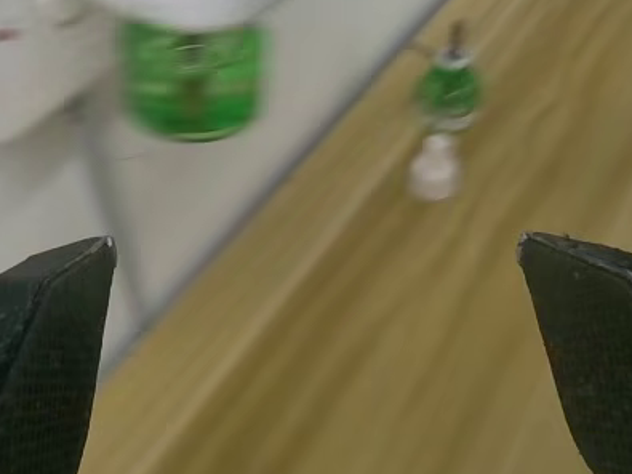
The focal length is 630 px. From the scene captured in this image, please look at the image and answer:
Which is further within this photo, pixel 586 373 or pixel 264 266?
pixel 264 266

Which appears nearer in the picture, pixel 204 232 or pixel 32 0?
pixel 32 0

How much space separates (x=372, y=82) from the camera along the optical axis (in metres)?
0.507

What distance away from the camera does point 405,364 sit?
36.0 cm

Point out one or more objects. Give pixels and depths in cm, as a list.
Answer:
- white cap (436,172): 42.9 cm
- green liquid bottle (192,80): 18.0 cm

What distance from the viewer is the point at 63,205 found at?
25.7cm

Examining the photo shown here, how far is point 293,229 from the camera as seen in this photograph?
0.420 metres

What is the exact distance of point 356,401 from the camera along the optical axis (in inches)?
13.62

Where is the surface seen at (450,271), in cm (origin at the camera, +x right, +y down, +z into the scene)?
(8.3, 2.1, 39.8)

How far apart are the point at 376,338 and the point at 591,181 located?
195mm

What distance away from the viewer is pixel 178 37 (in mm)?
170

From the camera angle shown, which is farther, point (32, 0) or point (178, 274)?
point (178, 274)

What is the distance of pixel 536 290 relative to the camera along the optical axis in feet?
0.336

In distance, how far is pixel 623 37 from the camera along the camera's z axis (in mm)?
542

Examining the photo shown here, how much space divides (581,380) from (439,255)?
0.320 metres

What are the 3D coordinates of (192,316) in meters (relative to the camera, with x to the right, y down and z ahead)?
(-0.075, 0.048, 0.380)

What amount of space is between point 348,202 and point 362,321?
0.094 metres

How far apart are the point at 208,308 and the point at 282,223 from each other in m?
0.079
